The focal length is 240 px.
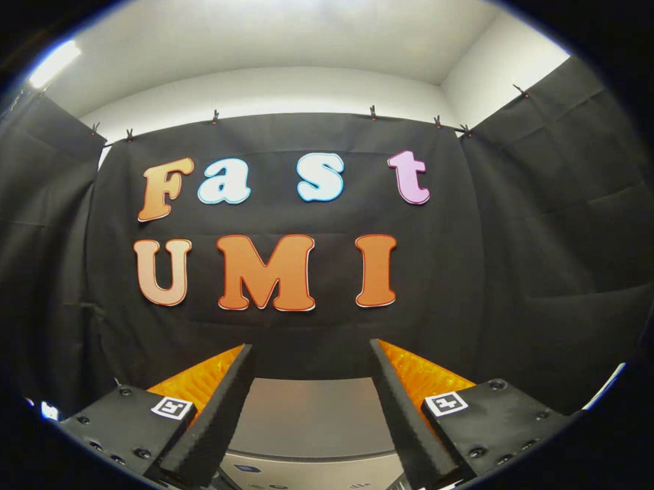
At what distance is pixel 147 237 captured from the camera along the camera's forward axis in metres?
0.86

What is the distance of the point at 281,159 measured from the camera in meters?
0.97

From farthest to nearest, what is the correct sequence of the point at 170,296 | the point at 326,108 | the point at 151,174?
the point at 326,108 → the point at 151,174 → the point at 170,296

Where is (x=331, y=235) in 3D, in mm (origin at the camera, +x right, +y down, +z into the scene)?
(17, -42, 897)

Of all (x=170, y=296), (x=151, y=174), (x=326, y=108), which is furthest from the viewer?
(x=326, y=108)

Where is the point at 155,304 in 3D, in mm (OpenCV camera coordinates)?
(-741, 295, 831)

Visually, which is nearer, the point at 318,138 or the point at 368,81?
the point at 318,138

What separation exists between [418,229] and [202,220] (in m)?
0.87

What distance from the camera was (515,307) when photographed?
691 mm

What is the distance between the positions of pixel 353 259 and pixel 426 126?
895mm

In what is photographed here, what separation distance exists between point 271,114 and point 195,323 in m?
1.17

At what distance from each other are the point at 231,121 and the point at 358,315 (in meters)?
1.20

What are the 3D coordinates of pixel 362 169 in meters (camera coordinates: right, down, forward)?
(0.152, -0.361, 0.968)

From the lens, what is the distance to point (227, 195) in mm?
919

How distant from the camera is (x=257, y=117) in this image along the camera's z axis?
103.4cm

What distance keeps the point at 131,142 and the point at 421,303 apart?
182.1 centimetres

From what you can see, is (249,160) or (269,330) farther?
(249,160)

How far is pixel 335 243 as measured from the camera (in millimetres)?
890

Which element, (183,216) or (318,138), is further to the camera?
(318,138)

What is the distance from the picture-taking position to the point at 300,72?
1.46m

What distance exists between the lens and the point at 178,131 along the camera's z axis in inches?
39.53

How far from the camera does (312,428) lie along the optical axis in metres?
0.29

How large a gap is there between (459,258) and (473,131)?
2.481ft
